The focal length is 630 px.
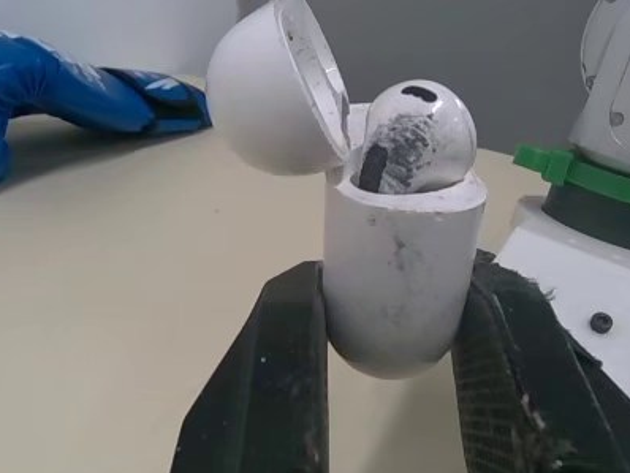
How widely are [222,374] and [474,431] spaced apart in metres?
0.03

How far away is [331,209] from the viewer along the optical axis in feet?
0.26

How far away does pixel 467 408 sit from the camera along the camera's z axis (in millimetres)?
78

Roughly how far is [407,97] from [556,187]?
0.497 ft

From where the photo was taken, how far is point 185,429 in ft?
0.21

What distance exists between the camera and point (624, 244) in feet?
0.64

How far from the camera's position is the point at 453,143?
7.4 cm

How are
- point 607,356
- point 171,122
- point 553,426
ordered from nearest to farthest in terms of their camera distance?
point 553,426, point 607,356, point 171,122

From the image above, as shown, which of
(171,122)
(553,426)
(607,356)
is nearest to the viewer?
(553,426)

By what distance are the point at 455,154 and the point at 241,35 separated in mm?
29

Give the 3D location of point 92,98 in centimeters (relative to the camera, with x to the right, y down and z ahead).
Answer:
(-18.3, -11.3, 51.8)

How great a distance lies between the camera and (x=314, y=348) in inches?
2.78

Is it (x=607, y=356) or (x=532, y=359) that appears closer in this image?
(x=532, y=359)

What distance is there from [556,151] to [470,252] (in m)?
0.15

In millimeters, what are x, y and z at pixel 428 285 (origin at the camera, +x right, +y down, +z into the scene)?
(14, 6, 77)

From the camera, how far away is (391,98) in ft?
0.25

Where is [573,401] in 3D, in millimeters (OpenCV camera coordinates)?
(26, 17, 63)

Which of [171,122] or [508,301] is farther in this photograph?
[171,122]

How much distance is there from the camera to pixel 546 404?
0.06m

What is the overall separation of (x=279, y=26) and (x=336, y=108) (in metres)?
0.01

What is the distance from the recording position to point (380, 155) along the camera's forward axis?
0.07 metres

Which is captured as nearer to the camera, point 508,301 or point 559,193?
point 508,301

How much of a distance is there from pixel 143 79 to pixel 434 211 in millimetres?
556
